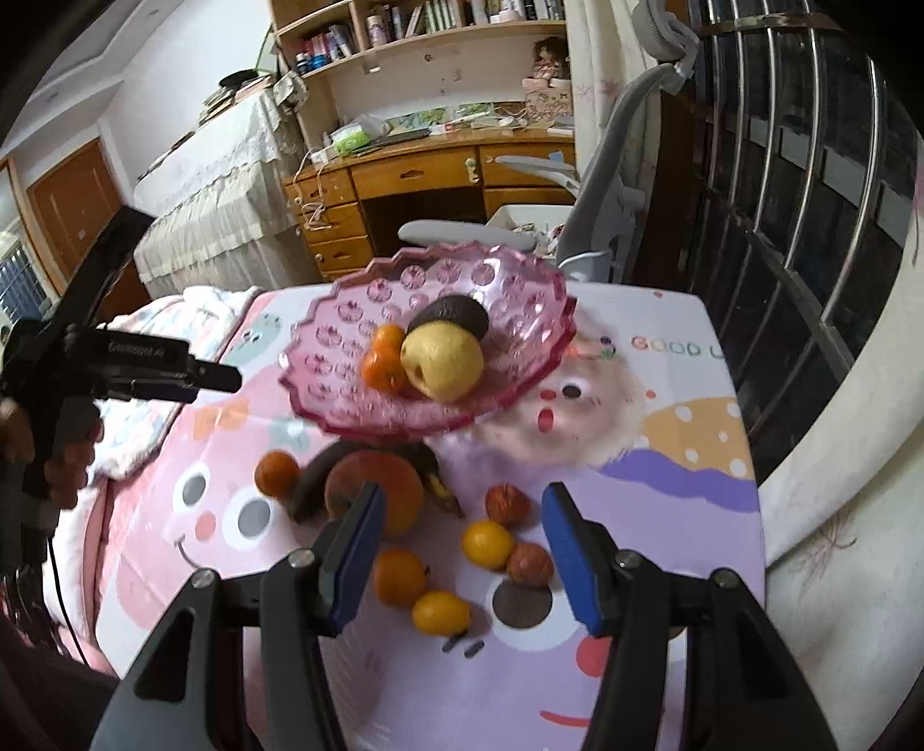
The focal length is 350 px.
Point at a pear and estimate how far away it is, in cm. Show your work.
Position in the image: (440, 358)
Edge pixels: (406, 336), (477, 383)
Apparent size = √((477 - 406)² + (383 - 336)²) = 85 px
Real size ≈ 7.2 cm
Depth = focal length × real size / apparent size = 350 × 7.2 / 85 = 29.6 cm
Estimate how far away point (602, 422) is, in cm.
28.8
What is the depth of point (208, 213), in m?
1.18
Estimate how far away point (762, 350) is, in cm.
39.5
